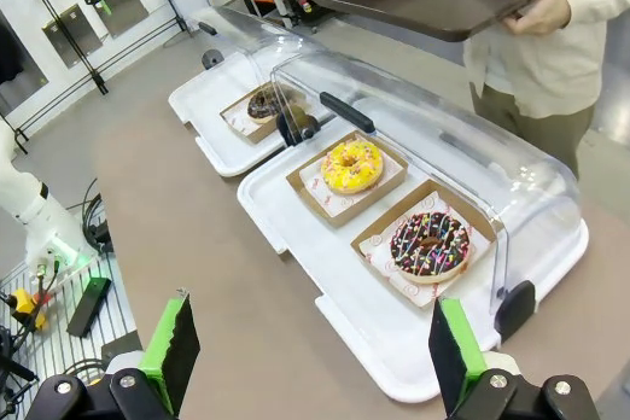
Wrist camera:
Would you mind estimating how wide the yellow donut at (353,167) is?
[A] 13.3 cm
[B] 9.1 cm
B
I'm trying to figure out if the cardboard tray at (293,178) or the sprinkled donut at (430,245) is closer to the camera. Which?
[A] the sprinkled donut
[B] the cardboard tray
A
Width of the sprinkled donut at (430,245) please.
[A] 9.4 cm
[B] 4.7 cm
A
